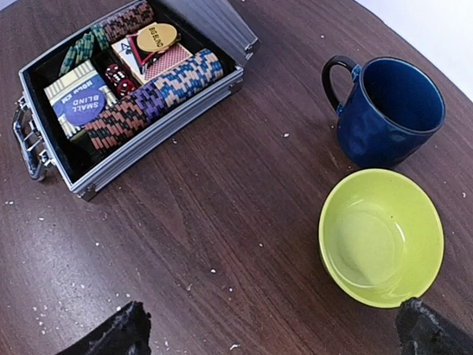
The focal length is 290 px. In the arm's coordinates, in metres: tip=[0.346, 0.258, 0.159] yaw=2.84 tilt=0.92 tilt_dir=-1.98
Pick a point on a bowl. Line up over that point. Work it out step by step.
Bowl: at (381, 235)
Going straight down, the gripper lands at: (250, 316)
Gap right in the image ≈ 0.117 m
Gap up in the image ≈ 0.065 m
Image right, in the arm's axes = (cos(yaw), sin(yaw)) = (cos(2.84), sin(2.84)) = (-0.955, 0.297)
Image up, in the arm's axes = (-sin(yaw), cos(yaw)) = (-0.297, -0.955)
Move = gap right × image right + gap up × image up = 0.117 × (-0.955, 0.297) + 0.065 × (-0.297, -0.955) = (-0.131, -0.027) m
Goal = tip + move = (0.346, 0.258) + (-0.131, -0.027) = (0.215, 0.231) m
Distance to move = √((-0.131)² + (-0.027)²) = 0.134 m
Lined up already (within 0.02 m)? 0.134 ≥ 0.02, so no
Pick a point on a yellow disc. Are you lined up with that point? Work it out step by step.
Yellow disc: at (155, 38)
Going straight down, the gripper lands at: (250, 316)
Gap right in the image ≈ -0.116 m
Gap up in the image ≈ 0.268 m
Image right, in the arm's axes = (cos(yaw), sin(yaw)) = (cos(2.84), sin(2.84)) = (-0.955, 0.297)
Image up, in the arm's axes = (-sin(yaw), cos(yaw)) = (-0.297, -0.955)
Move = gap right × image right + gap up × image up = -0.116 × (-0.955, 0.297) + 0.268 × (-0.297, -0.955) = (0.031, -0.290) m
Goal = tip + move = (0.346, 0.258) + (0.031, -0.290) = (0.377, -0.032) m
Distance to move = √(0.031² + (-0.290)²) = 0.292 m
Lined up (within 0.02 m)? 0.292 ≥ 0.02, so no
